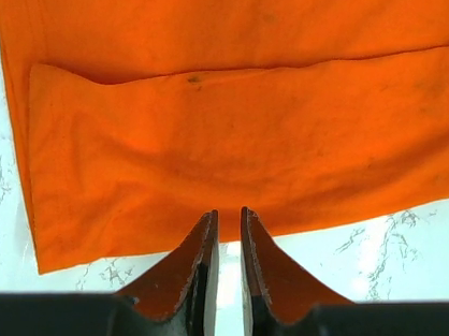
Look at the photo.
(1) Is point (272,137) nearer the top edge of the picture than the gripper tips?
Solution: yes
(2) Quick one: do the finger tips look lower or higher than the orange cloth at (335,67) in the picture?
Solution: lower
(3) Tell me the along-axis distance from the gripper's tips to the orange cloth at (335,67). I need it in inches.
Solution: 6.1 in
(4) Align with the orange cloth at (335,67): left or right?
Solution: right
